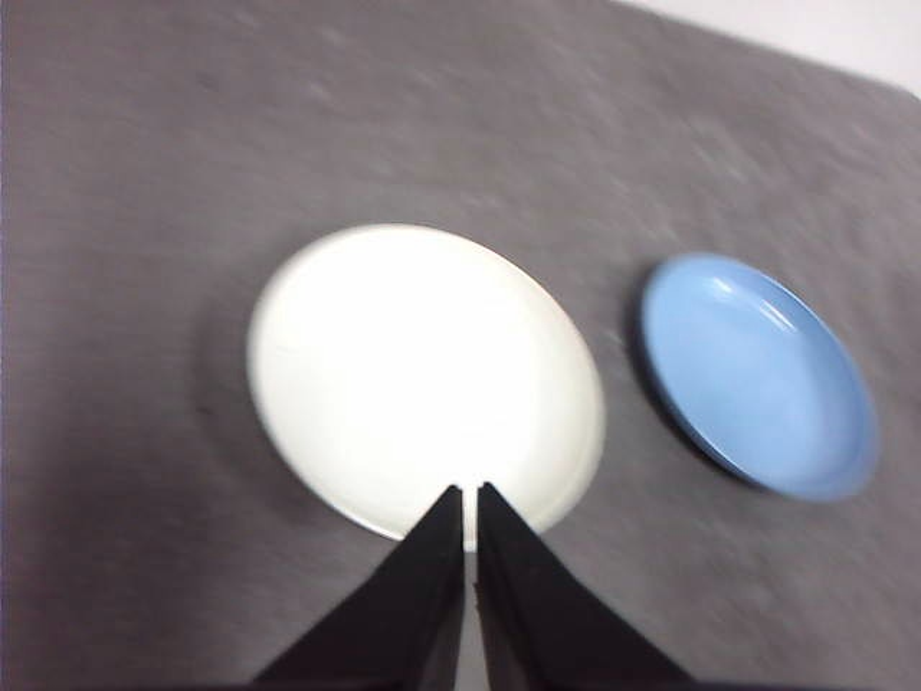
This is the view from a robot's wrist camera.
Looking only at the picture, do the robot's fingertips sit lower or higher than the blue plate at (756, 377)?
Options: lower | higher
lower
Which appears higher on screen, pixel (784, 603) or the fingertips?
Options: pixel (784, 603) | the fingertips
the fingertips
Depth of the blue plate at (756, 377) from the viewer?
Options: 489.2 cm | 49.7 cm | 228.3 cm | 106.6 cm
49.7 cm
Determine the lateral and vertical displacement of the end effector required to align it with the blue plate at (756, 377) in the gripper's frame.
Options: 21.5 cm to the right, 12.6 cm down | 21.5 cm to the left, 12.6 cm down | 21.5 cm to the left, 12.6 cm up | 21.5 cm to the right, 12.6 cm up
21.5 cm to the right, 12.6 cm down
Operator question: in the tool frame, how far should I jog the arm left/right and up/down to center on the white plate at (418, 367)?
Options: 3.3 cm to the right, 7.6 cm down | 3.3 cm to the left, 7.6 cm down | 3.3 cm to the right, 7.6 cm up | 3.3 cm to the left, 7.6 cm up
3.3 cm to the left, 7.6 cm down
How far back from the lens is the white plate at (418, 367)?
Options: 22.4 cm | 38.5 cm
38.5 cm
